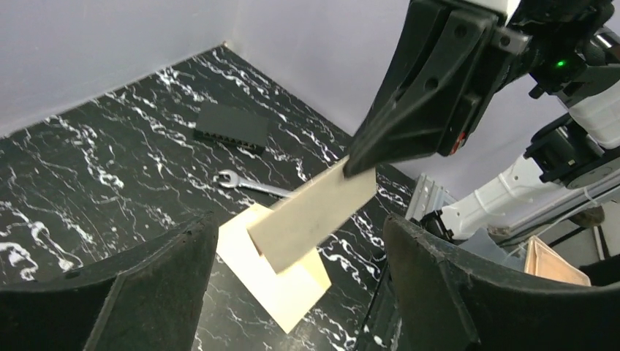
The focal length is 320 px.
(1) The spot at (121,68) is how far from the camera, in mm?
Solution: 681
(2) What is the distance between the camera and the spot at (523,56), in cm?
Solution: 23.9
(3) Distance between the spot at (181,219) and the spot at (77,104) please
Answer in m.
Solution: 0.329
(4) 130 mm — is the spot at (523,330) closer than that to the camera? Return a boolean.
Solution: true
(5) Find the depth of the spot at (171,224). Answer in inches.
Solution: 22.0
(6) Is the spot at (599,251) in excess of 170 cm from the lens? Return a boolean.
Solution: true
